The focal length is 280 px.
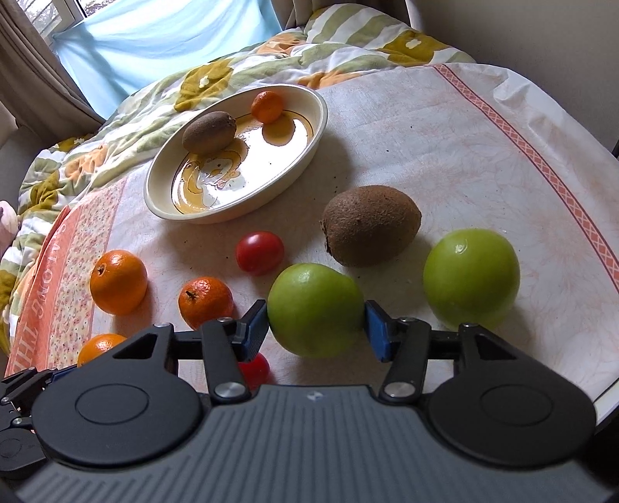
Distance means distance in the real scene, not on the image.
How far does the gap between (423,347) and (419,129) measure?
22.8cm

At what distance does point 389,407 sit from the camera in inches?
2.01

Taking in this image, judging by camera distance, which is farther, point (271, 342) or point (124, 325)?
point (124, 325)

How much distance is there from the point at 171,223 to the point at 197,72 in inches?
35.41

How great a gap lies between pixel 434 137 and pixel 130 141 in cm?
98.7

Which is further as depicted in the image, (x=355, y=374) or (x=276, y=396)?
(x=355, y=374)

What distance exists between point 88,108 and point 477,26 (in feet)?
6.075

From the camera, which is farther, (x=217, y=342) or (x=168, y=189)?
(x=168, y=189)

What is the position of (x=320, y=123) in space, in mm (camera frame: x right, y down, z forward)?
(6, -96, 230)

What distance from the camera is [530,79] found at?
571 mm

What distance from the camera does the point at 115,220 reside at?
304 millimetres

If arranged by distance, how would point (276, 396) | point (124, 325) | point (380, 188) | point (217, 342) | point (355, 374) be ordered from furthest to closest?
point (124, 325) → point (380, 188) → point (355, 374) → point (217, 342) → point (276, 396)

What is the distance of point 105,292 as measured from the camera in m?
0.189

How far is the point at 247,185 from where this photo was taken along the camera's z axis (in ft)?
0.833

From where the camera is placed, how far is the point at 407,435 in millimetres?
42

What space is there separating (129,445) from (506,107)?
14.26 inches

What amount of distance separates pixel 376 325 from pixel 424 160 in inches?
6.60

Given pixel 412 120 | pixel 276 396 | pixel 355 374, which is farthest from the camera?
pixel 412 120

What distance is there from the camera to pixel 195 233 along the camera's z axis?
9.69 inches

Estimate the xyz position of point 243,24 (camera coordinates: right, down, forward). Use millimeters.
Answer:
(-351, -1075, 1134)

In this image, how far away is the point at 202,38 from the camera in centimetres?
113.2

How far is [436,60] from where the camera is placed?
1.916ft

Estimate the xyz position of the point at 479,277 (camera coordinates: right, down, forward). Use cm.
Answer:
(7.7, 1.8, 11.7)
